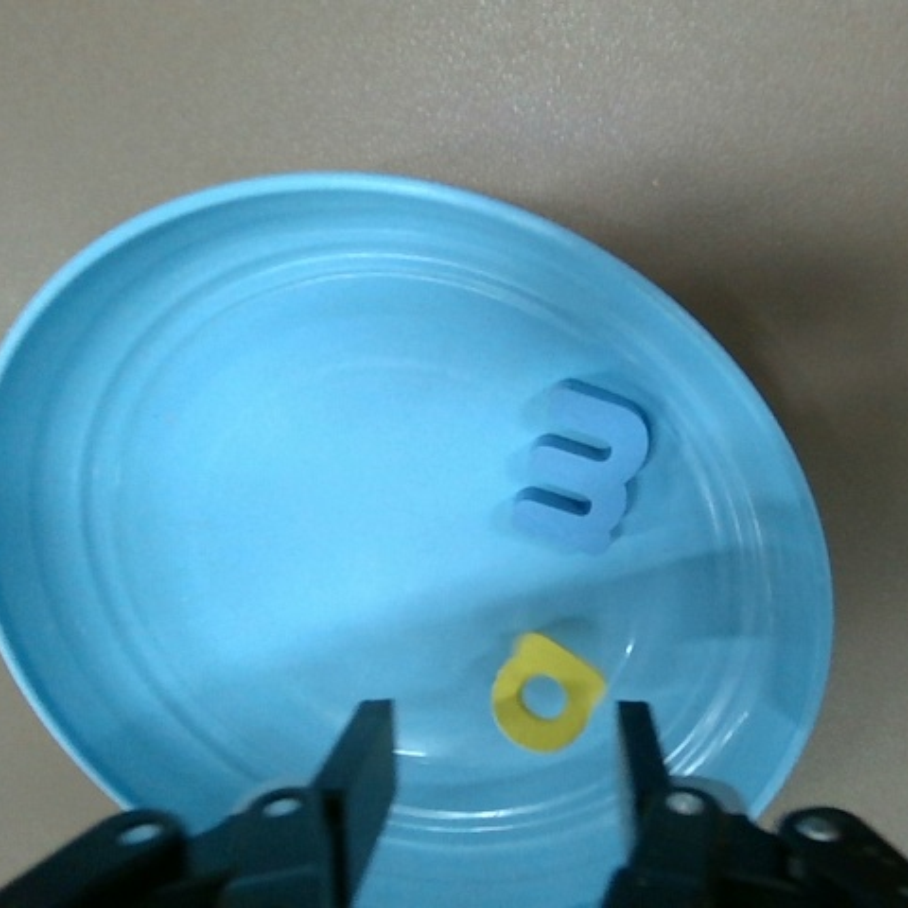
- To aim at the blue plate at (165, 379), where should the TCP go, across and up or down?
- Left by 0.077 metres / up by 0.081 metres.
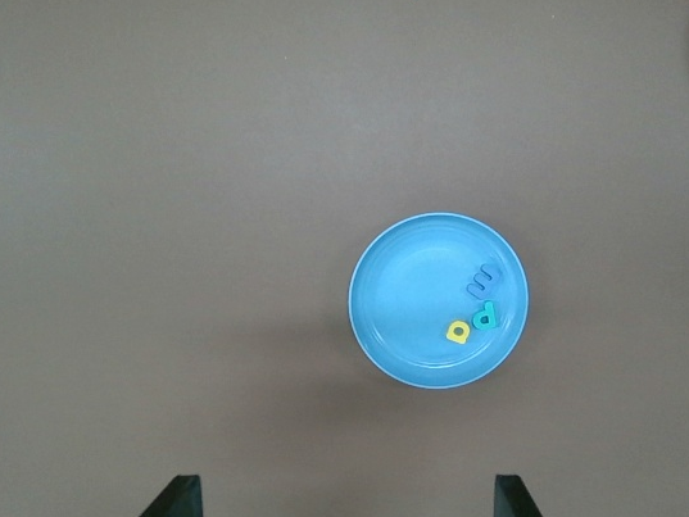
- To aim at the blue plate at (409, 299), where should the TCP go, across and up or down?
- Right by 0.042 metres / up by 0.026 metres.
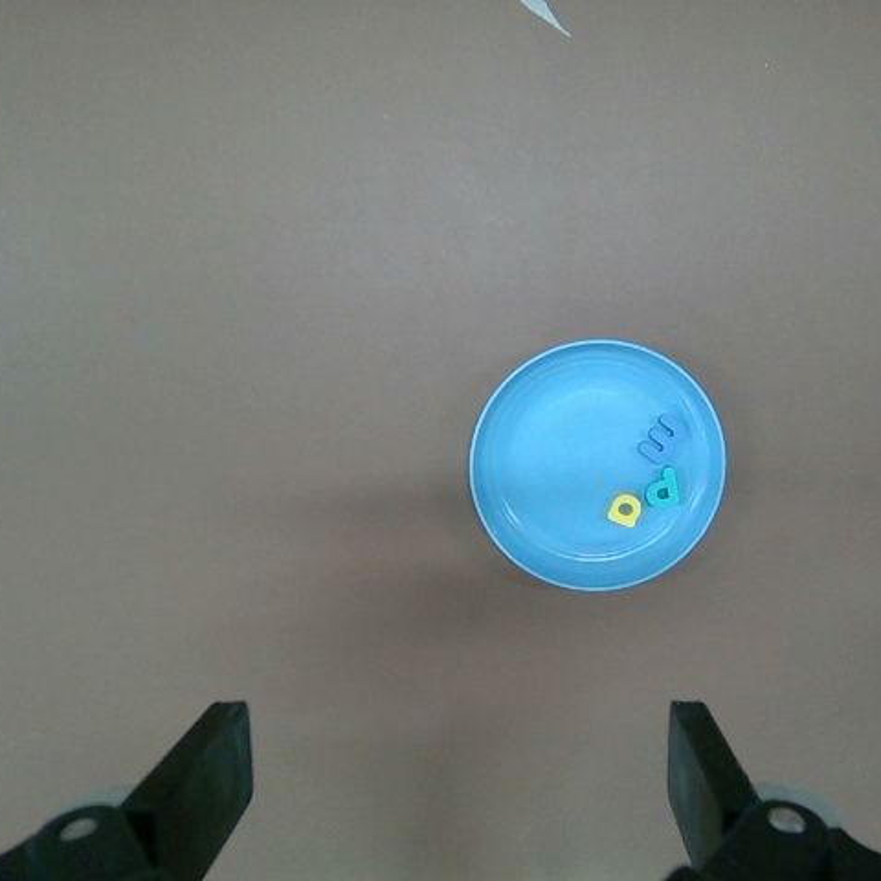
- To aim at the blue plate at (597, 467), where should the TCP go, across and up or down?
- Right by 0.081 metres / up by 0.012 metres.
